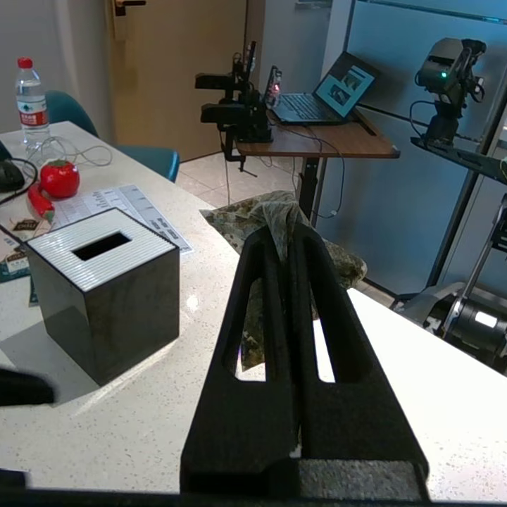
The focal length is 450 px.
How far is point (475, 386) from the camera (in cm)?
59.3
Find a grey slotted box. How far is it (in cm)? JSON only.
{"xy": [104, 263], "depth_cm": 53.6}
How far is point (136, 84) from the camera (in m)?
2.688
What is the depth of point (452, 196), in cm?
153.2
